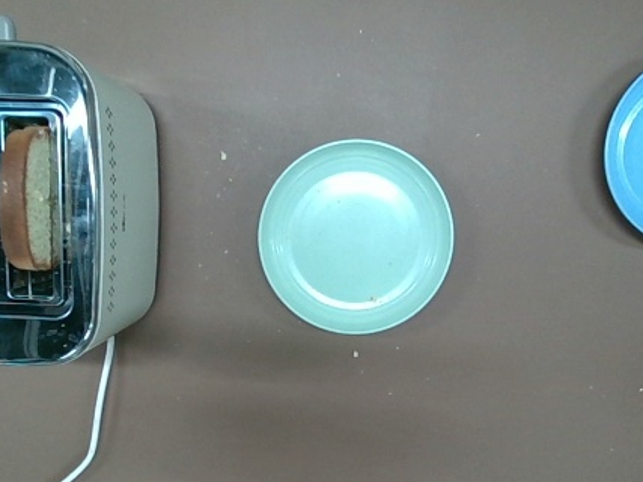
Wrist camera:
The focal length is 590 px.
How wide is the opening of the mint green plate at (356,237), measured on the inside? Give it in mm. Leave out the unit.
184
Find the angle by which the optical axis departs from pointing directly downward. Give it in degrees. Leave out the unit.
4
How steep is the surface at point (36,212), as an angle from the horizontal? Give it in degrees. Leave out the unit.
84
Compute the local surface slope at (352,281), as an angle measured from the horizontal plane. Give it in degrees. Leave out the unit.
2
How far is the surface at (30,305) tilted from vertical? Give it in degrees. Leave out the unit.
84
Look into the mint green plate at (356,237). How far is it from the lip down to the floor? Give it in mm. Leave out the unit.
15
